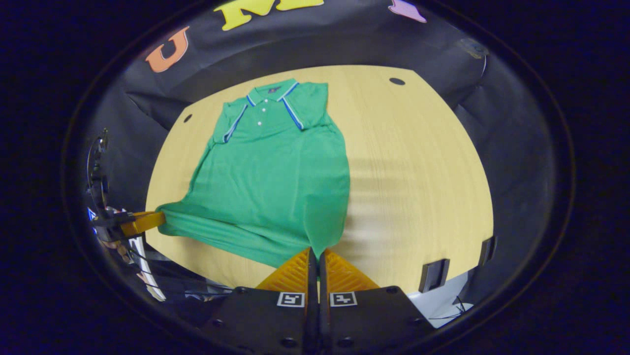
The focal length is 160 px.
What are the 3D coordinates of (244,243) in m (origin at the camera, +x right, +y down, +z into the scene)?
(-0.129, 0.126, 0.245)

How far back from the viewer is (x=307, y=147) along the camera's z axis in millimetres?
306

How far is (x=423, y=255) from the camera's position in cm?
20.1

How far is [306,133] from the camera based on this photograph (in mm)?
319

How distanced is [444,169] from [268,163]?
36.6 centimetres

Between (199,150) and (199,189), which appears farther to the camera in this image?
(199,150)

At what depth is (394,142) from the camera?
0.939 ft

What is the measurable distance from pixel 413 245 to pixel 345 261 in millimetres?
180

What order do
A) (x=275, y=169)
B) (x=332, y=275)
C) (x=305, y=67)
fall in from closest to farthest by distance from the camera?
(x=332, y=275)
(x=275, y=169)
(x=305, y=67)

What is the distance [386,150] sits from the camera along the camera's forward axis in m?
0.282

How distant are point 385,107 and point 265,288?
43.8 cm

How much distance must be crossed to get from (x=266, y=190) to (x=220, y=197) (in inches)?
4.36

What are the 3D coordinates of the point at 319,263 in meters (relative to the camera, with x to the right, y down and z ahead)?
(0.003, 0.074, 0.112)

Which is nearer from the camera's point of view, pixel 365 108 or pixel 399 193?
pixel 399 193

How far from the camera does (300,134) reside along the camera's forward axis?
32.1 centimetres

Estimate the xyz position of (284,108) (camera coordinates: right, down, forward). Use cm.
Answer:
(-8.2, -22.0, 37.0)

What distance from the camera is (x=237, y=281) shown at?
228mm

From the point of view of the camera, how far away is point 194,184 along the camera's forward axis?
31.4 centimetres

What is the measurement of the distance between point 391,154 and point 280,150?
0.220 metres

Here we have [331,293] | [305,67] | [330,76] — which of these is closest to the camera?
[331,293]

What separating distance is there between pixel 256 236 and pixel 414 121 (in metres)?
0.439

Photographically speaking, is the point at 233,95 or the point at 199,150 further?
the point at 233,95

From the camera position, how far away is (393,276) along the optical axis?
198 mm
